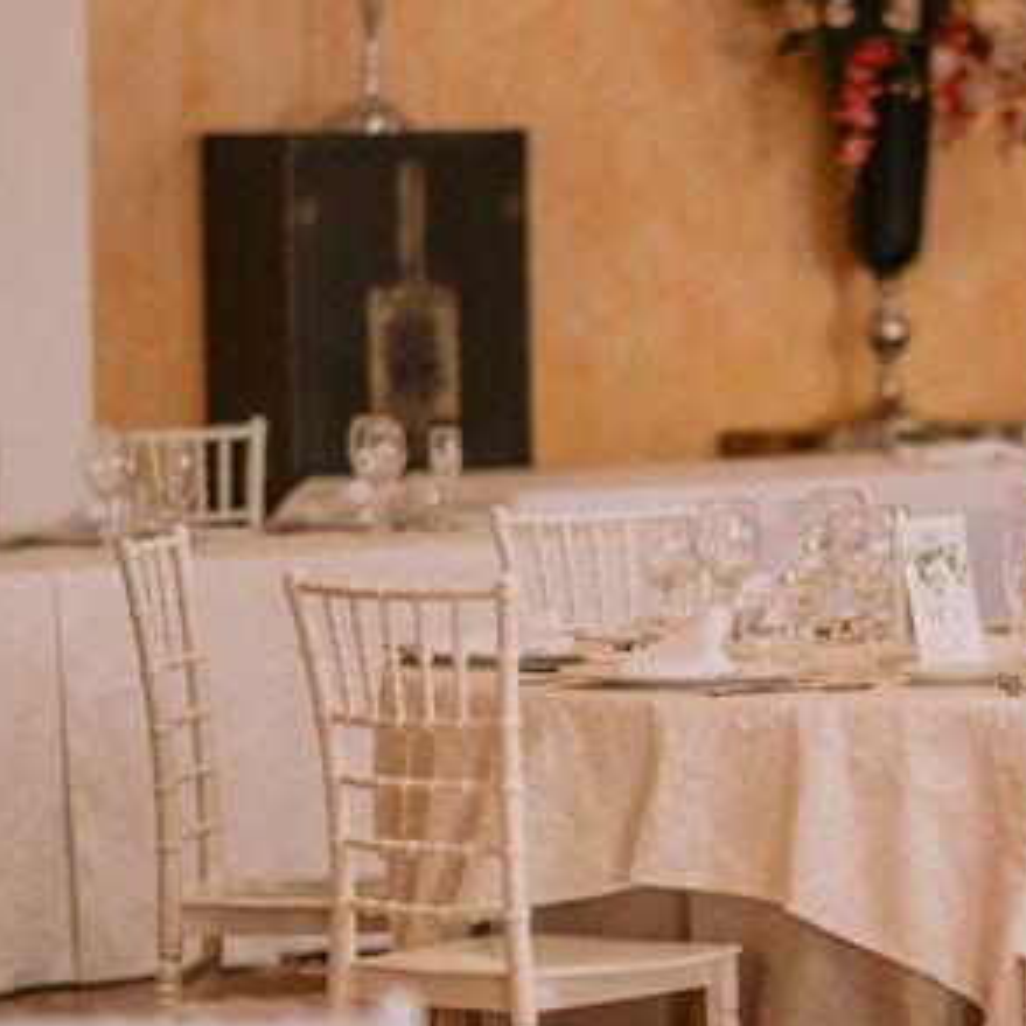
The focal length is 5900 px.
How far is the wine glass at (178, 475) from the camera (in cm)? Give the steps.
Edges: (172, 434), (179, 525)
True size ≈ 17.7 cm
Size in pixels = sqrt((179 - 172)^2 + (525 - 434)^2) = 91 px
Depth = focal length * true size / size in pixels = 5900 * 17.7 / 91 = 1147.6 cm
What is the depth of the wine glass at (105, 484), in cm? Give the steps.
Edges: (107, 429), (107, 539)
True size ≈ 20.8 cm
Size in pixels = 539 - 429 = 110 px
Depth = focal length * true size / size in pixels = 5900 * 20.8 / 110 = 1115.6 cm
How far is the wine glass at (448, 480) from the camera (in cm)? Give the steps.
Edges: (445, 423), (449, 525)
True size ≈ 20.5 cm
Size in pixels = sqrt((449 - 445)^2 + (525 - 423)^2) = 102 px
Depth = focal length * true size / size in pixels = 5900 * 20.5 / 102 = 1185.8 cm
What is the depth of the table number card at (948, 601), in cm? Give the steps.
Edges: (927, 515), (954, 669)
True size ≈ 21.3 cm
Size in pixels = sqrt((954 - 927)^2 + (669 - 515)^2) = 156 px
Depth = focal length * true size / size in pixels = 5900 * 21.3 / 156 = 805.6 cm
